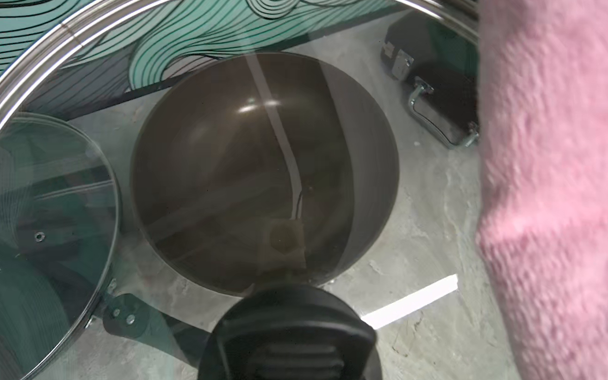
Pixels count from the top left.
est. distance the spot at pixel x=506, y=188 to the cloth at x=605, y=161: 1.1 in.
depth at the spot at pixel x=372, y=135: 16.2 in.
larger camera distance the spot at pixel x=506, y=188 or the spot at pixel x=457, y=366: The spot at pixel x=457, y=366.
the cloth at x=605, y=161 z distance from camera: 3.9 in.
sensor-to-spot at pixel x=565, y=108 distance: 3.9 in.
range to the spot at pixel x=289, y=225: 15.7 in.
